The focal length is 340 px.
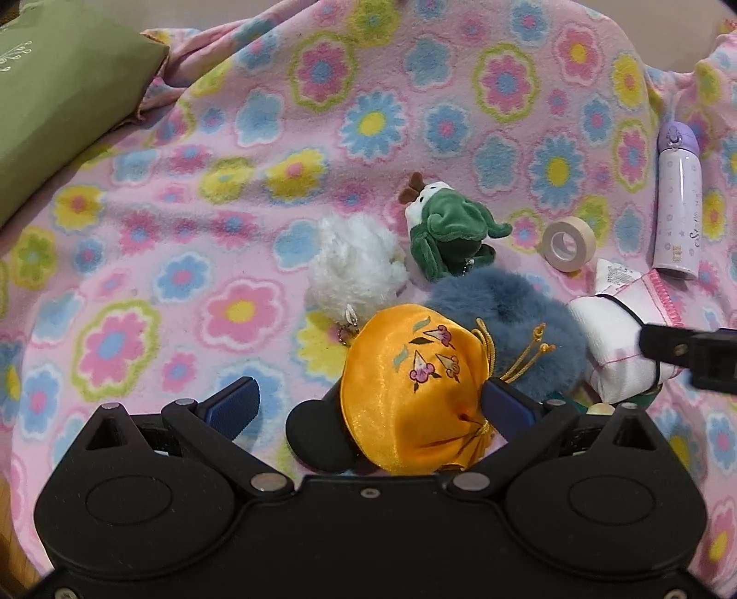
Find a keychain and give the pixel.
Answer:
[354,267]

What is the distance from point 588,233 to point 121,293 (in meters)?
0.387

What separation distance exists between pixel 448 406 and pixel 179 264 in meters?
0.225

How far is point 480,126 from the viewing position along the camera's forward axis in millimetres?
282

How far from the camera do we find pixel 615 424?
0.230ft

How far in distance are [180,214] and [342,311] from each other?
0.176m

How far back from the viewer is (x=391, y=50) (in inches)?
10.31

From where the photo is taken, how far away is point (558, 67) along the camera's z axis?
0.245m

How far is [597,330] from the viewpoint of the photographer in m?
0.168

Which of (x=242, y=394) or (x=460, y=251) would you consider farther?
(x=460, y=251)

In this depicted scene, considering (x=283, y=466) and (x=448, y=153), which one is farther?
(x=448, y=153)

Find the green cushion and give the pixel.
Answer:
(55, 92)

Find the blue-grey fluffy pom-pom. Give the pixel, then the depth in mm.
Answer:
[506, 318], 184 mm

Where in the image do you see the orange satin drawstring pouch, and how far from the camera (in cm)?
[405, 391], 12.2 cm

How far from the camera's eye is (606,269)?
0.257m

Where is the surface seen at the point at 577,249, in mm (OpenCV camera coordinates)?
(181, -44, 262)

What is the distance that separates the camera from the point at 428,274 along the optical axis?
24.7cm

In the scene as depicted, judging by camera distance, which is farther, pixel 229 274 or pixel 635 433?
pixel 229 274

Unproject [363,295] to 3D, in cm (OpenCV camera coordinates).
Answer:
(-0.5, -0.3, 19.2)

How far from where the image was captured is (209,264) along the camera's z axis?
0.247 m

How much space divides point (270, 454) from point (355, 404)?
6.8 centimetres
